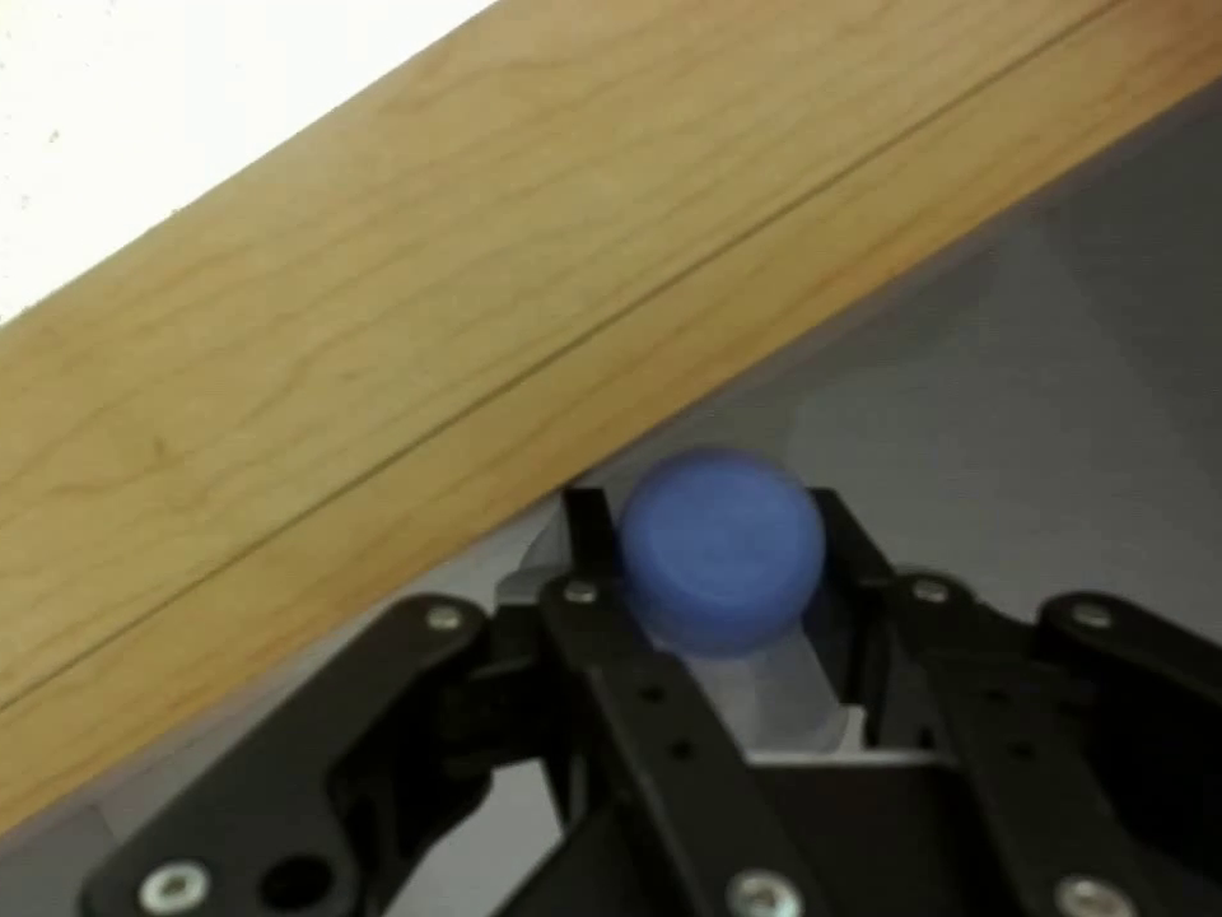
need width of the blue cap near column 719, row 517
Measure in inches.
About 1.2 in across.
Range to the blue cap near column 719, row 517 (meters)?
Somewhere near 0.146 m.
